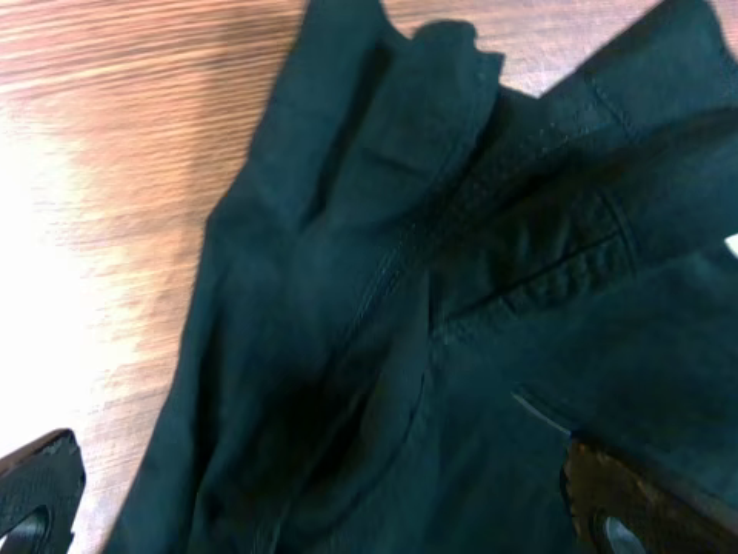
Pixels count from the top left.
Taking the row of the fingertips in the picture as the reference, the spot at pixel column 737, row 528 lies below it.
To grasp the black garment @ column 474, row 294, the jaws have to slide right.
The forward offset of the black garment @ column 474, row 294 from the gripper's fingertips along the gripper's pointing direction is 3 inches.
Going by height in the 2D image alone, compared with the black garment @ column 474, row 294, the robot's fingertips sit lower.
